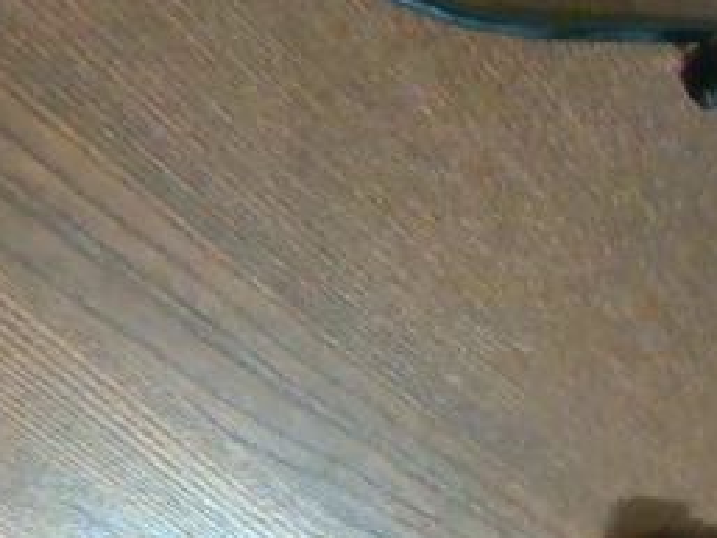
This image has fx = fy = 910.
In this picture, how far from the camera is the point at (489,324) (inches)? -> around 9.6 inches
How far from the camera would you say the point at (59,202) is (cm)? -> around 19.8 centimetres
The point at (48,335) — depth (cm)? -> around 20.5 centimetres
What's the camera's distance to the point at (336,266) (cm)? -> around 22.4 centimetres
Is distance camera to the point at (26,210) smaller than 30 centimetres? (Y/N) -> Y
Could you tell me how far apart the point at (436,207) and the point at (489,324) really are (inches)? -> around 1.4 inches
